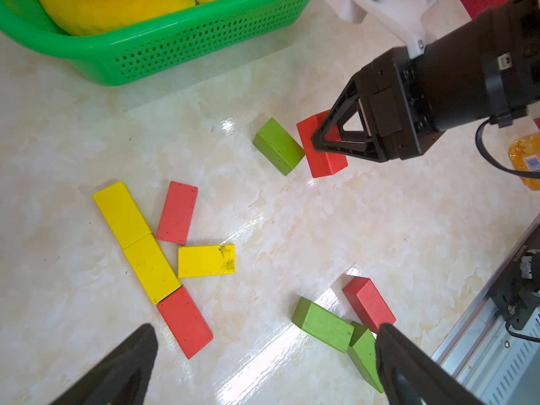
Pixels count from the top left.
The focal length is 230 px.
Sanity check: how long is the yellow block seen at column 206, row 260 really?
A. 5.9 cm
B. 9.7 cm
A
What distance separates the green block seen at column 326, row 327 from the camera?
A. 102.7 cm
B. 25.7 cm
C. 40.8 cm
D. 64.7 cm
B
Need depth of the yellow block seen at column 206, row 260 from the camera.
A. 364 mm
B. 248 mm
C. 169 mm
B
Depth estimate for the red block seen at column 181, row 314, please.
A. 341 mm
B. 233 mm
B
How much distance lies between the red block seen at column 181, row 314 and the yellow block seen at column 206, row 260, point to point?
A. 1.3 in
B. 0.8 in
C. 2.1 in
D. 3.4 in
C
